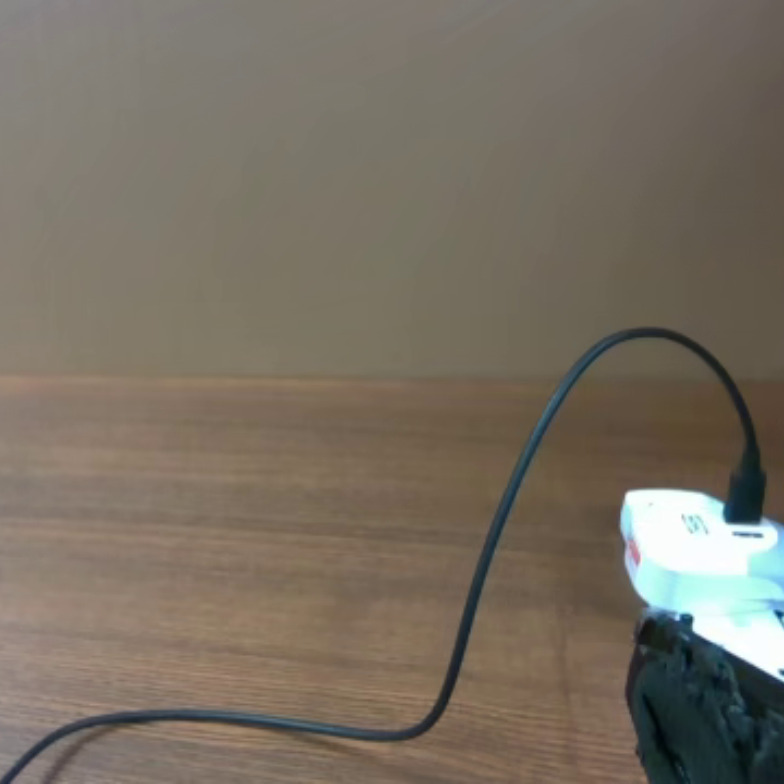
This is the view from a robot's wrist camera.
[request] How big is the gap between the gripper tips and the white adapter at (713, 567)? Tell me briefly.
[reply] My estimate: 28.1 centimetres.
